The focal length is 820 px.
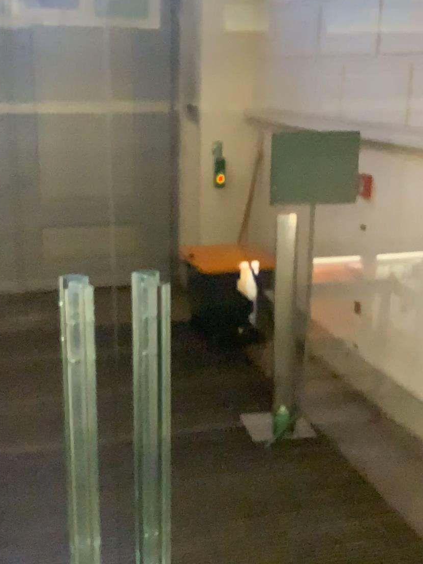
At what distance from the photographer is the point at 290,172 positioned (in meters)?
4.68

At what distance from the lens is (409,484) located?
14.3 ft

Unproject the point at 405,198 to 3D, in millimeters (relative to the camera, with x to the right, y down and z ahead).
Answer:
(1131, -485, 4842)

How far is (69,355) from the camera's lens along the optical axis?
2596 mm

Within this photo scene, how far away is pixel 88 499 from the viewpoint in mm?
2661

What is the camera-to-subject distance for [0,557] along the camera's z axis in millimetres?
3679

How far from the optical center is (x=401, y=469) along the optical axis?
4.54 m

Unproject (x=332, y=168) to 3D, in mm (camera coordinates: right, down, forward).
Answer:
(675, -632, 4610)

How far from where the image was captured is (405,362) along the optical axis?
488 cm

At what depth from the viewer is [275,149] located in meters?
4.74

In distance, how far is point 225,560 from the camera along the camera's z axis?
3691 millimetres
